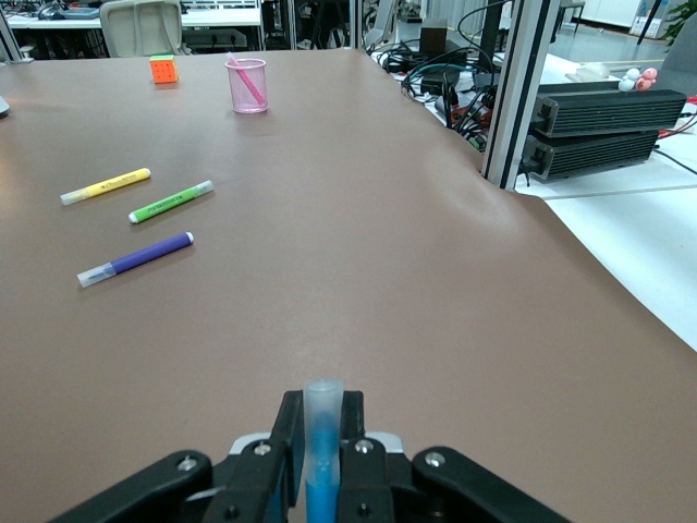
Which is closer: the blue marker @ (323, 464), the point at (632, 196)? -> The blue marker @ (323, 464).
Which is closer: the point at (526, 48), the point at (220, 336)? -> The point at (220, 336).
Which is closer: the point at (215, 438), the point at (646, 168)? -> The point at (215, 438).
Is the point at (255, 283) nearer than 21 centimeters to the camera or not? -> Nope.
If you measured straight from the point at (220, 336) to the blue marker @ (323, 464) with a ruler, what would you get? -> 28.0 centimeters.
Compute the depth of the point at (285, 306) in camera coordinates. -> 43.3 centimeters.
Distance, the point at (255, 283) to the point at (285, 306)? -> 5.3 centimeters.
